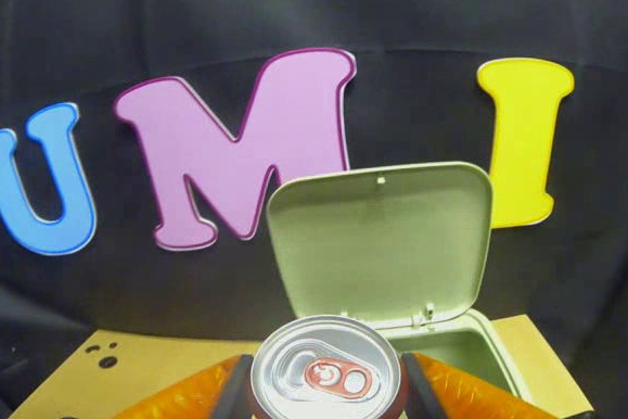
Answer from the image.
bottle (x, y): Not in view.
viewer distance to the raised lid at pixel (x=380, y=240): 0.299 meters.
